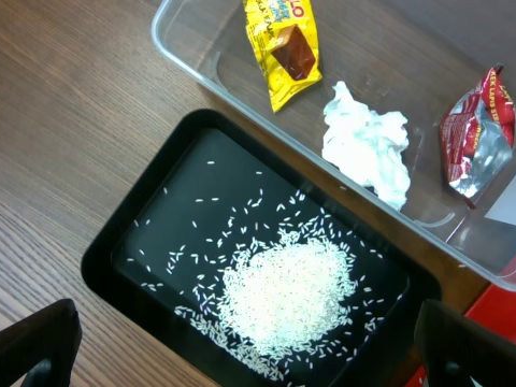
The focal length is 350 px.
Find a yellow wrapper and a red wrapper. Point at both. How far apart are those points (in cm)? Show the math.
Yellow wrapper: pixel (273, 15), depth ≈ 27.1 cm
Red wrapper: pixel (478, 124), depth ≈ 27.8 cm
Offset in the image plane ≈ 18.5 cm
Depth offset = 27.8 - 27.1 = 0.7 cm
Distance = √(offset in the image plane² + depth offset²) = √(18.5² + 0.7²) = 18.5 cm
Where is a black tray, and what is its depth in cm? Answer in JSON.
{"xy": [148, 229], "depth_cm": 33.5}
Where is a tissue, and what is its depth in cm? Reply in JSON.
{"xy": [366, 135], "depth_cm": 29.6}
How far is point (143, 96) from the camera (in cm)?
33.2
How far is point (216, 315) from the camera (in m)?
0.337
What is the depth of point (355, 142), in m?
0.296
